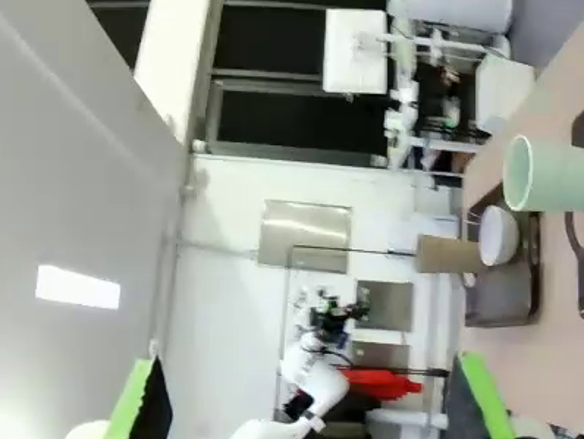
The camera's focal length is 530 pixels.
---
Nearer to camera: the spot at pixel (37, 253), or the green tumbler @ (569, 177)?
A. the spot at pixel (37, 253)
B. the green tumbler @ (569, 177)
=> B.
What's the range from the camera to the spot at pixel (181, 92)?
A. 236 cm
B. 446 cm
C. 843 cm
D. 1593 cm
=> B.
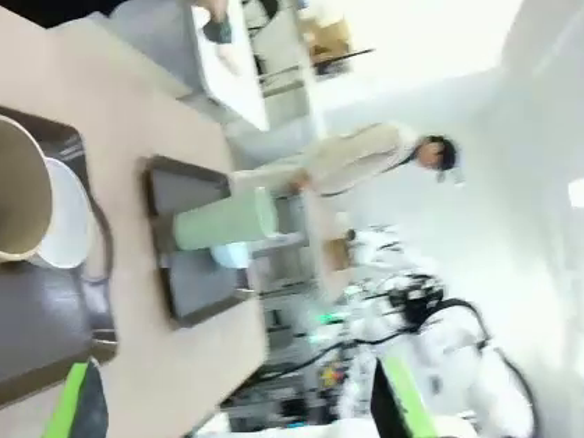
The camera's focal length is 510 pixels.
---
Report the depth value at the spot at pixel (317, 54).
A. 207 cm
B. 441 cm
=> B.
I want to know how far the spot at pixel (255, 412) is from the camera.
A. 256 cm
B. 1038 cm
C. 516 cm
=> A.
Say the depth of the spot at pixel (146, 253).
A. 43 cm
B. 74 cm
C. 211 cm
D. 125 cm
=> B.
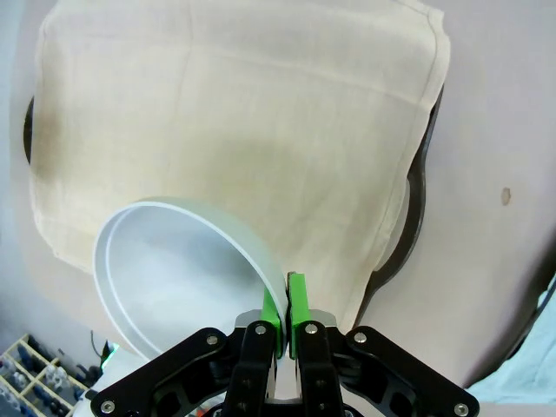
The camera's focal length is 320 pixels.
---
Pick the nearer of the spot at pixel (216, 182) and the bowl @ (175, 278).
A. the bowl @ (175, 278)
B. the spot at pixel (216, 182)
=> A.
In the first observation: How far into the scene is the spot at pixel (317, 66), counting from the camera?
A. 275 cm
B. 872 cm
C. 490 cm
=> C.
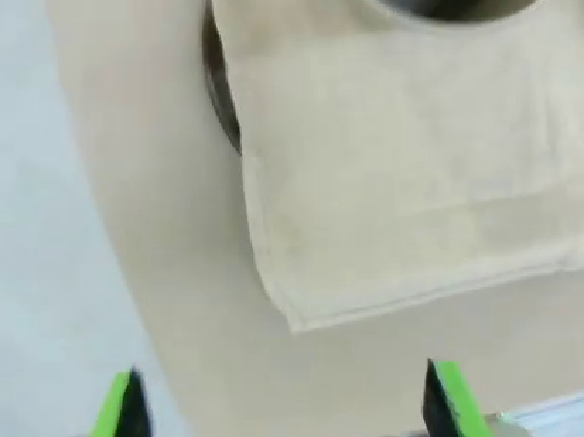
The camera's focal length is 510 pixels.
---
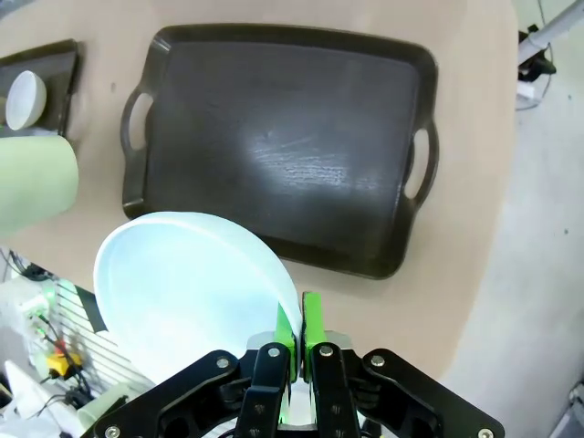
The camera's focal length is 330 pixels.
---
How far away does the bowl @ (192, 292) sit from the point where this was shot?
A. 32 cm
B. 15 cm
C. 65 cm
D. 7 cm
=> B.
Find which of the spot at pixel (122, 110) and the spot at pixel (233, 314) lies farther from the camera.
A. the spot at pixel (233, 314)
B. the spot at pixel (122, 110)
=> B.
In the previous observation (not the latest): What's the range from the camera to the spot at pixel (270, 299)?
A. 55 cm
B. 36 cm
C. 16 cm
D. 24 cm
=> B.
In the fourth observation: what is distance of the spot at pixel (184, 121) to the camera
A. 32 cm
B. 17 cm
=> A.
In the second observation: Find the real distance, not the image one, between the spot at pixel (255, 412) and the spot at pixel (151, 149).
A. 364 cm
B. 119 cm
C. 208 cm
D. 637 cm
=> C.
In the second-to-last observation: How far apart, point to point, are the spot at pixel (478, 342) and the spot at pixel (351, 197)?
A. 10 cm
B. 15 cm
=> B.
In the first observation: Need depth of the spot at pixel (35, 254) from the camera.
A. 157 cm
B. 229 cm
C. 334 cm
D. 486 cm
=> B.
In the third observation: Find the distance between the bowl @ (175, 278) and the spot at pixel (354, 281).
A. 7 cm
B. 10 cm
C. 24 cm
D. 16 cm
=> D.
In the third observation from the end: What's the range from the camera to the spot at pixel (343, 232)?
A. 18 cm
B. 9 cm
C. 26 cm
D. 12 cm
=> C.
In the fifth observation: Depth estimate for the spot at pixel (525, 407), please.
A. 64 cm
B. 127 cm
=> B.
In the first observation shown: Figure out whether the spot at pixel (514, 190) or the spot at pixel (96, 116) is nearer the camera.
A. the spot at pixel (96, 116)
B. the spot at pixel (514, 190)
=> B.
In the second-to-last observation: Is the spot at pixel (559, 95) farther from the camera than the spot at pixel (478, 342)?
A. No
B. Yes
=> A.
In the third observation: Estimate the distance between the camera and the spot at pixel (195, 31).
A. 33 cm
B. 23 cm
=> B.
